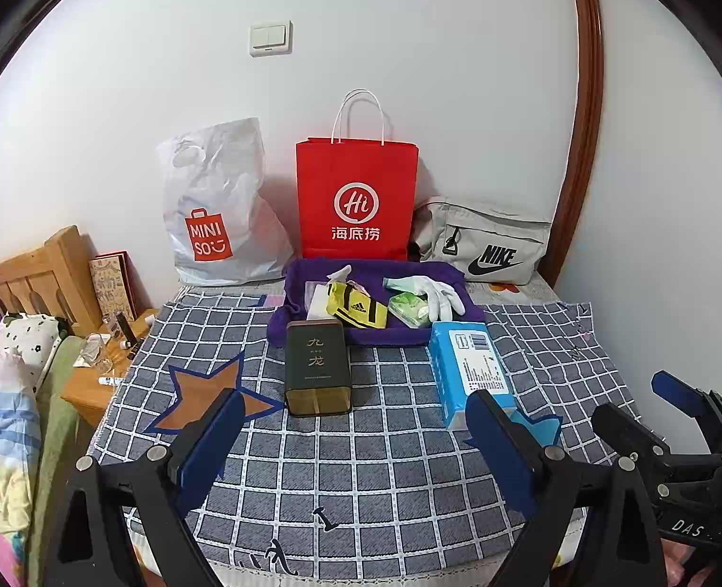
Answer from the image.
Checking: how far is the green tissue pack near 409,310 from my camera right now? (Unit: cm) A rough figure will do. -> About 49 cm from the camera.
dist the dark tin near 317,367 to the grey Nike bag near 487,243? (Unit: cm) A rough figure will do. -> Approximately 46 cm.
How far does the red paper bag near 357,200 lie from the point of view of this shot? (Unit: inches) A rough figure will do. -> That's 21 in.
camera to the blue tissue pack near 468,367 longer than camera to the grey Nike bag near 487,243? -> No
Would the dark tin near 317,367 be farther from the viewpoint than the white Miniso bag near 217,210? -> No
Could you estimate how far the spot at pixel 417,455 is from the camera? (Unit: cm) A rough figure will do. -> Roughly 31 cm.
